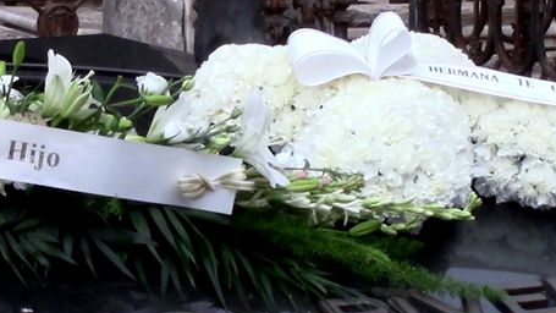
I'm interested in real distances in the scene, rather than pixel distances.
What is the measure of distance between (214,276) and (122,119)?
0.29 meters

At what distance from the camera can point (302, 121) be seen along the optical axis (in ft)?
10.1

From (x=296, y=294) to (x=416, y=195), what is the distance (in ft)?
0.92

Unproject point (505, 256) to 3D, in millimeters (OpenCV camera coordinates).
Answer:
(354, 155, 2977)

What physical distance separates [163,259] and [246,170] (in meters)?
0.18

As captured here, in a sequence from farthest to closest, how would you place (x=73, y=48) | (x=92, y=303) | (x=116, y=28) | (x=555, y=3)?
(x=116, y=28)
(x=555, y=3)
(x=73, y=48)
(x=92, y=303)

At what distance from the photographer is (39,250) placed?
268cm

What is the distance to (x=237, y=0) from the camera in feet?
11.8

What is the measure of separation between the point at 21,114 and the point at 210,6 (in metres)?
0.95

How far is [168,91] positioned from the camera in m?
3.17

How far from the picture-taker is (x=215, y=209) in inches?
108

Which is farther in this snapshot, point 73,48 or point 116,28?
point 116,28

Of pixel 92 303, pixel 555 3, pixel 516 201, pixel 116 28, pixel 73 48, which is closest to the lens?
pixel 92 303

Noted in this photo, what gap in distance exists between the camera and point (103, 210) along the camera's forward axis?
2718mm

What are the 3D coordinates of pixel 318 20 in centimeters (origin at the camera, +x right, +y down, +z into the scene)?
(18, -61, 843)

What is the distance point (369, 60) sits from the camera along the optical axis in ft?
10.4

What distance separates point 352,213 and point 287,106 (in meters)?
0.34

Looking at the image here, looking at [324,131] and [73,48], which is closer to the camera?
[324,131]

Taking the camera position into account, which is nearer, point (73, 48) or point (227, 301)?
point (227, 301)

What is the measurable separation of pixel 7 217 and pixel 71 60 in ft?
4.51

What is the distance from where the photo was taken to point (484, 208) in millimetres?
3138

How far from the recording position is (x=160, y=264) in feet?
8.95

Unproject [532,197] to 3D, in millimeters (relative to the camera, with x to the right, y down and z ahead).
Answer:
(418, 67, 3137)
